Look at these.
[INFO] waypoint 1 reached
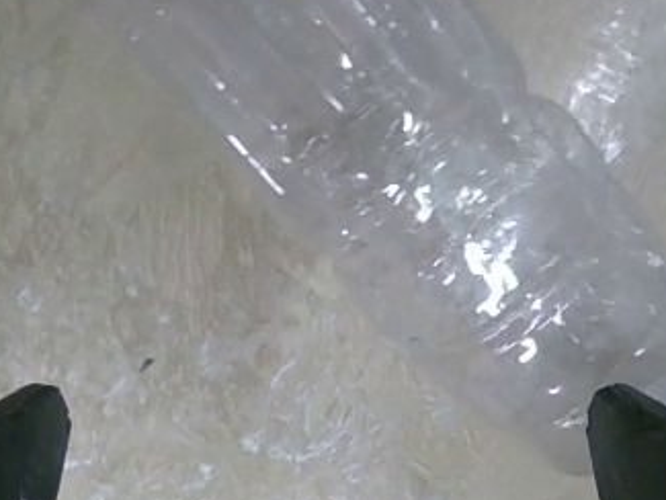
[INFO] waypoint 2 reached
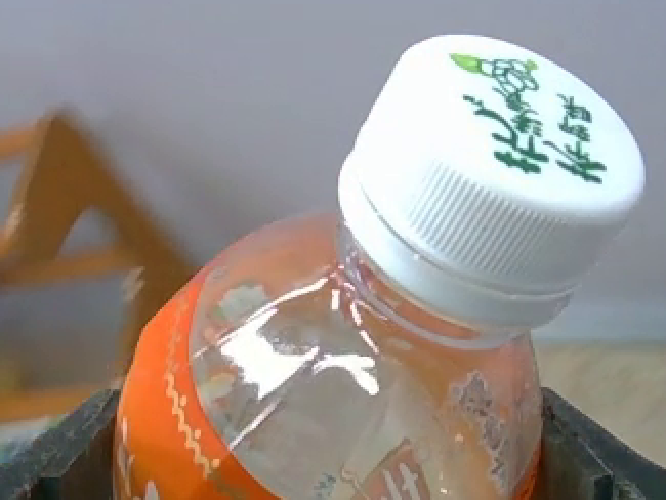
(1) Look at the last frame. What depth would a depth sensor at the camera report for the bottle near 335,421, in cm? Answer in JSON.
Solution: {"result_cm": 10.6}
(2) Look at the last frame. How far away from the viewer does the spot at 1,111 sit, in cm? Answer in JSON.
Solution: {"result_cm": 61.9}
